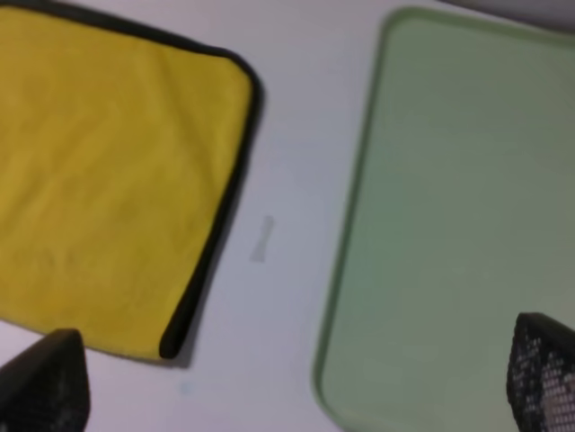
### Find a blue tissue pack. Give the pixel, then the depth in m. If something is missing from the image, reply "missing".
missing

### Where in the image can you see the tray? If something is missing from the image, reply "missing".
x=458, y=206

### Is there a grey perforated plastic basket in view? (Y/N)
N

